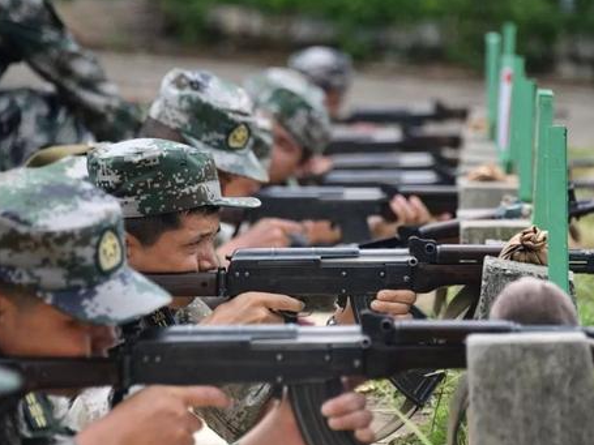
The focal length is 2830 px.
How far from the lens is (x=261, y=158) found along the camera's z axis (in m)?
12.7

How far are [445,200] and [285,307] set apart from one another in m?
5.41

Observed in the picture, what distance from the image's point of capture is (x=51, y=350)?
6492 mm

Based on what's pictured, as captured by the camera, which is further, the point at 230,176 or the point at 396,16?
the point at 396,16

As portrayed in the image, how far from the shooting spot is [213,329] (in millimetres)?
6610

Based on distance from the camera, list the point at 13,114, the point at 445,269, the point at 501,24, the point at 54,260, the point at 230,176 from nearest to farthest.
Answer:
the point at 54,260 < the point at 445,269 < the point at 230,176 < the point at 13,114 < the point at 501,24

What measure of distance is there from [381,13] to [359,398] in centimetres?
2773

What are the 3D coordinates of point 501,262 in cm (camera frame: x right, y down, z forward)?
(62, 12, 859)

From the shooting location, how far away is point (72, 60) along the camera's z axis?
14434 mm

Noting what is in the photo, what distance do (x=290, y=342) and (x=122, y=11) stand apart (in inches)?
1115

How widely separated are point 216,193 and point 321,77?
14.0 m

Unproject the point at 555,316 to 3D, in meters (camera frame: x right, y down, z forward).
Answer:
(0.61, 0.22, 6.63)

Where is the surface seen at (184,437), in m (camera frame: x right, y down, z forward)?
(-0.26, 0.49, 6.47)

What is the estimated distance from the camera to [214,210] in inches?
344

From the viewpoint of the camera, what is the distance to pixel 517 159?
536 inches

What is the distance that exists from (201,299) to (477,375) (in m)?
3.38

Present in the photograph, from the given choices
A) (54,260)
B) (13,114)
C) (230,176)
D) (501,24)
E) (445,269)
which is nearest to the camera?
(54,260)

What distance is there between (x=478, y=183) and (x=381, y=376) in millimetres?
7013

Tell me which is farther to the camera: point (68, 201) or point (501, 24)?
point (501, 24)

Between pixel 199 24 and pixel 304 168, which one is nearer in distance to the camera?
pixel 304 168

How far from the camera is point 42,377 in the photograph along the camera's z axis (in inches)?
251

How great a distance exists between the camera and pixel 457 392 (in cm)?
797

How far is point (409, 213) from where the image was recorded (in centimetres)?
1328
